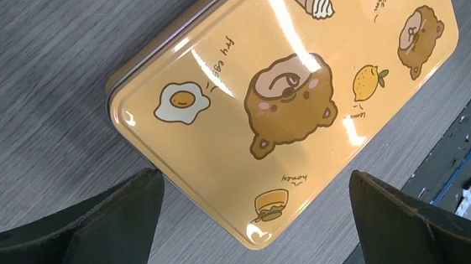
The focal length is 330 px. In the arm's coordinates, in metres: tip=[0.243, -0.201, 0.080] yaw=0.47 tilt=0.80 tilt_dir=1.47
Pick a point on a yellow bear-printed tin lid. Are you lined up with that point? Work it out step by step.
Yellow bear-printed tin lid: pixel (251, 103)
Where the gripper would land if lowered straight down: (241, 166)
Offset right in the image ≈ 0.004 m
Offset up in the image ≈ 0.030 m
Image right, in the arm's axes = (cos(yaw), sin(yaw)) = (cos(0.47), sin(0.47)) = (0.892, 0.453)
Image up, in the arm's axes = (-sin(yaw), cos(yaw)) = (-0.453, 0.892)
Move = offset right * image right + offset up * image up = 0.004 * (0.892, 0.453) + 0.030 * (-0.453, 0.892) = (-0.010, 0.029) m
Target = tip + move = (0.243, -0.201) + (-0.010, 0.029) = (0.233, -0.172) m
Distance to move = sqrt((-0.010)^2 + 0.029^2) = 0.031 m
Lined up (within 0.02 m)? 0.031 >= 0.02, so no
